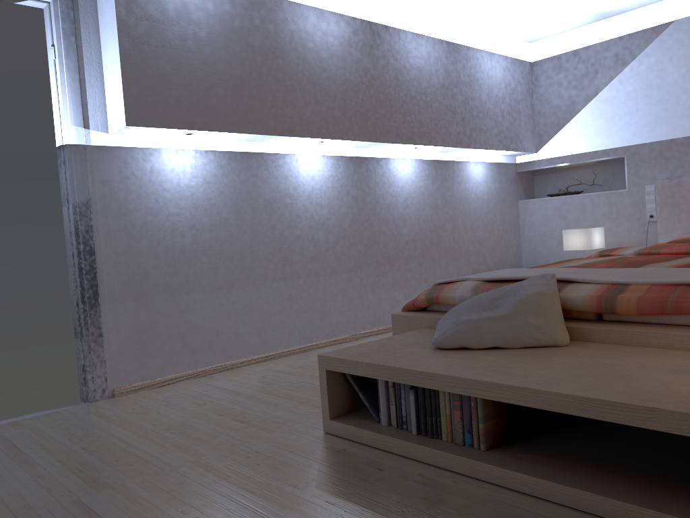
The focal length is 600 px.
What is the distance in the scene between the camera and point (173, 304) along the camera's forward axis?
11.0 ft

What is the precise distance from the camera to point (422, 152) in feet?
15.8

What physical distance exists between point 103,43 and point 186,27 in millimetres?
435

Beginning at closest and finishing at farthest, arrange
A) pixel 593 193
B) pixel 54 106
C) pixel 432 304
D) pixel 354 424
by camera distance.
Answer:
pixel 354 424 < pixel 432 304 < pixel 54 106 < pixel 593 193

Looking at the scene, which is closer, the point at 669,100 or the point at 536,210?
the point at 669,100

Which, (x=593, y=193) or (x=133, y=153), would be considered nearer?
(x=133, y=153)

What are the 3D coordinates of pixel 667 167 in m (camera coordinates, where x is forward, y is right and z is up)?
(4.73, 2.55, 0.72)

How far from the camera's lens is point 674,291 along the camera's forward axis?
2073 mm

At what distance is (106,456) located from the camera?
7.30ft

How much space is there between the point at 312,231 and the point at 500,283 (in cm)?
166

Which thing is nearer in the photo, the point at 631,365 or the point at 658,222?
the point at 631,365

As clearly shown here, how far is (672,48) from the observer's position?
4.63m

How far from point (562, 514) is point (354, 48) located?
3.27 metres

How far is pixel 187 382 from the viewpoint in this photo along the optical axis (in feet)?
11.0

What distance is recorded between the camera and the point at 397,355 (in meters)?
2.17

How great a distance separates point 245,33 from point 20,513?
8.76ft

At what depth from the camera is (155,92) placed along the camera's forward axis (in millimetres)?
3071

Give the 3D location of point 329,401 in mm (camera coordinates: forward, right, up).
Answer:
(2287, -58, -545)

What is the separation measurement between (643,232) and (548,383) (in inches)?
149

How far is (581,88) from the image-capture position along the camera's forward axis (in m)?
5.19

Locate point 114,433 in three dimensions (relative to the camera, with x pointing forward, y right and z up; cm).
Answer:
(251, -97, -73)

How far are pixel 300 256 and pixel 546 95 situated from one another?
2.98 metres

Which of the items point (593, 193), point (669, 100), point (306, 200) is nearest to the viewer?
point (306, 200)
